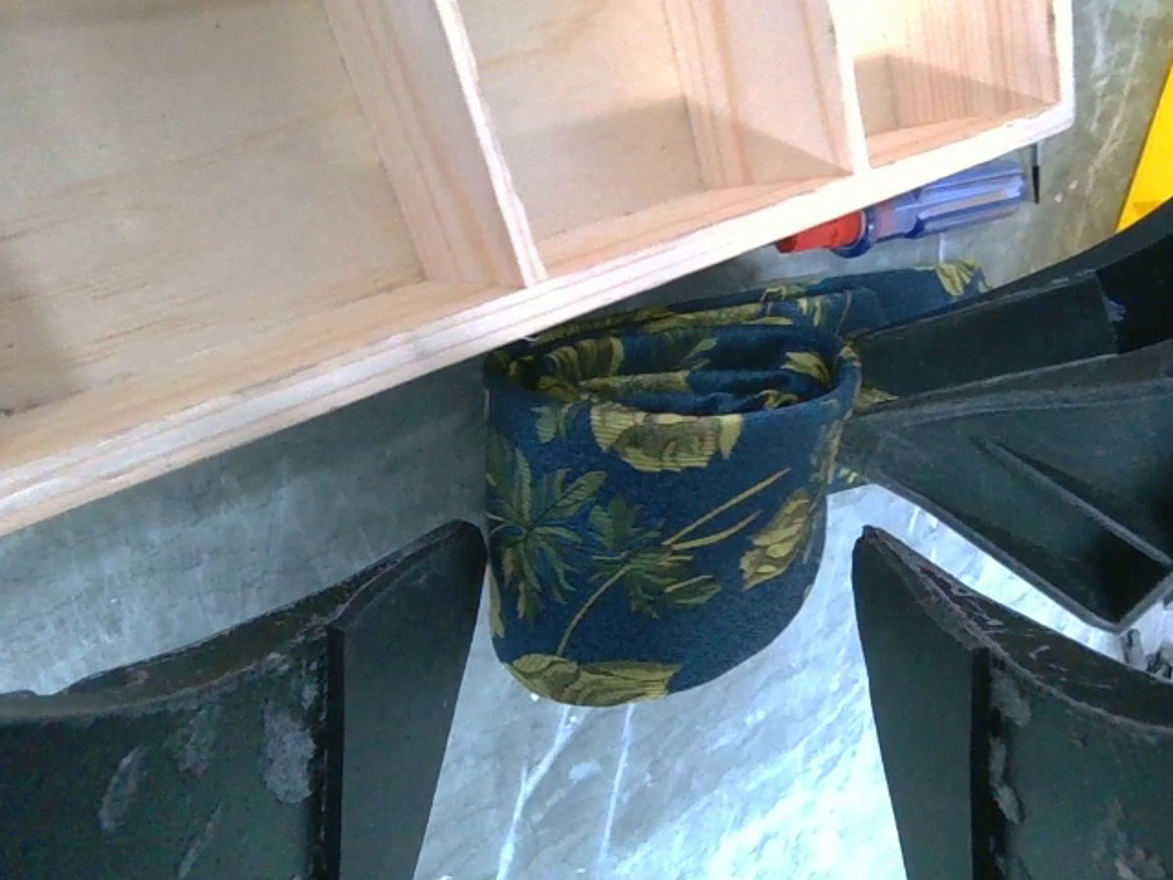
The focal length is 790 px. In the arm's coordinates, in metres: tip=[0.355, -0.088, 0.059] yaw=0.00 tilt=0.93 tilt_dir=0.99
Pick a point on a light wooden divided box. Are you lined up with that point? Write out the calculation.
Light wooden divided box: at (274, 200)
Where the gripper would land if lowered straight down: (663, 537)
Gap right in the picture ≈ -0.056 m
Gap up in the picture ≈ 0.061 m
Picture right, in the arm's axes = (cos(yaw), sin(yaw)) = (cos(0.00), sin(0.00)) = (1.000, 0.000)
Picture up, in the arm's axes = (-sin(yaw), cos(yaw)) = (0.000, 1.000)
Move = gap right × picture right + gap up × picture up = -0.056 × (1.000, 0.000) + 0.061 × (0.000, 1.000) = (-0.056, 0.061) m
Target = tip + move = (0.355, -0.088) + (-0.056, 0.061) = (0.299, -0.027) m
Distance to move = √((-0.056)² + 0.061²) = 0.083 m
Lined up (within 0.02 m)? 0.083 ≥ 0.02, so no
